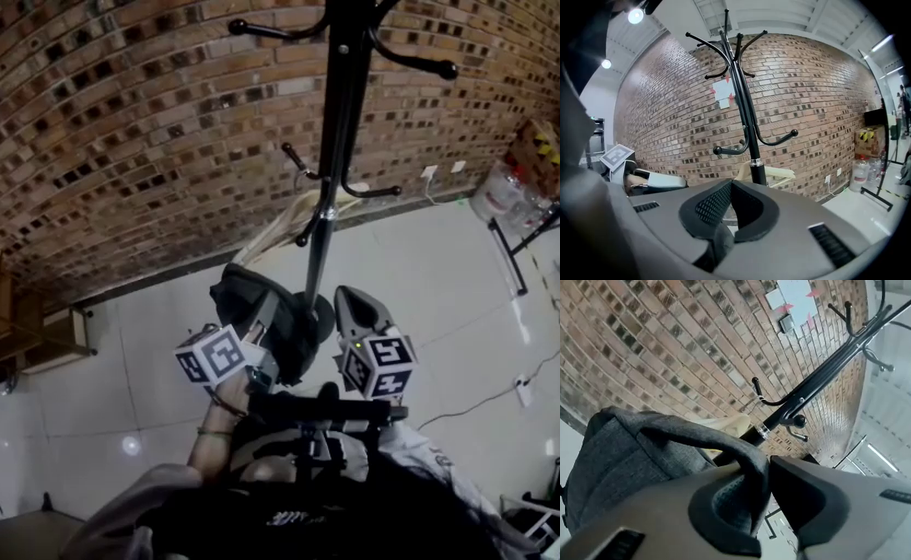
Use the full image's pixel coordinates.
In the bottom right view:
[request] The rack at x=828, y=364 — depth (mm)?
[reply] The z-distance from the camera to the rack at x=828, y=364 is 250 mm.
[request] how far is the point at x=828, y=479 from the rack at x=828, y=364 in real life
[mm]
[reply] A straight line from the rack at x=828, y=364 to the point at x=828, y=479 would be 324 mm long.
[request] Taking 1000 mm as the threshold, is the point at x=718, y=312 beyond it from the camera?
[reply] No.
